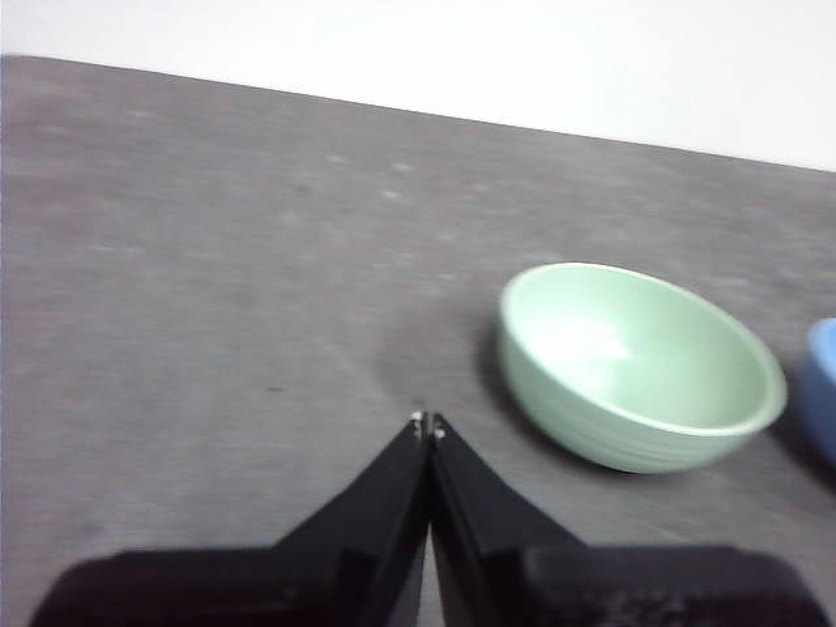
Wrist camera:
Would a 9 centimetres advance of the TCP along its approach vector fall short of the green bowl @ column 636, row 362? Write 1 for yes and 0 for no.
Answer:
1
How far do the fingertips need to slide left or right to match up with the green bowl? Answer in centimetres. Roughly is fine. Tell me briefly.
Answer:
13 centimetres to the right, more or less.
